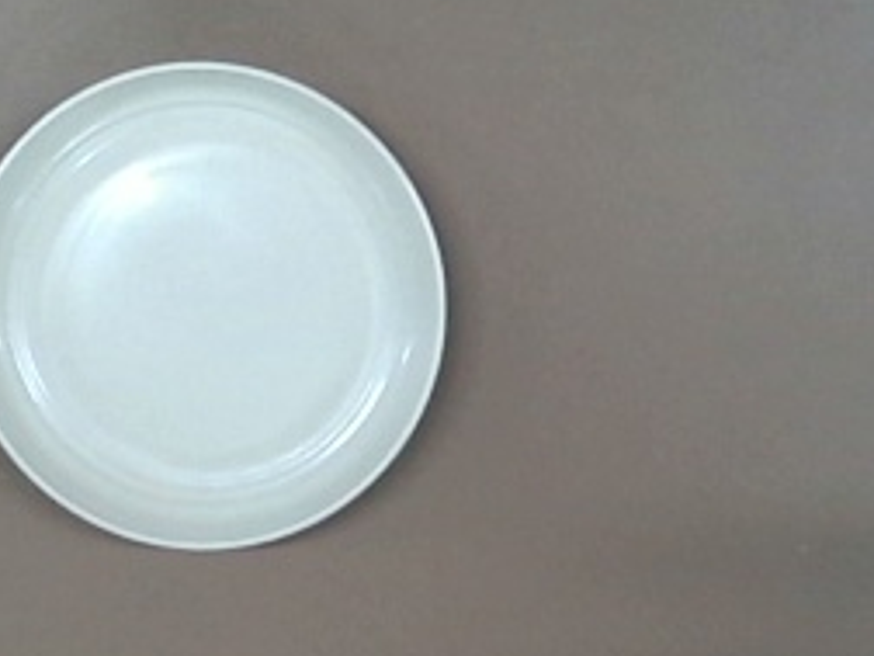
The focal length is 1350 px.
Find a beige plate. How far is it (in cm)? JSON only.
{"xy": [206, 303], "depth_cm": 56.5}
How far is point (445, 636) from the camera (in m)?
0.592
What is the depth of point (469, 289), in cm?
57.0
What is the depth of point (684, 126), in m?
0.561
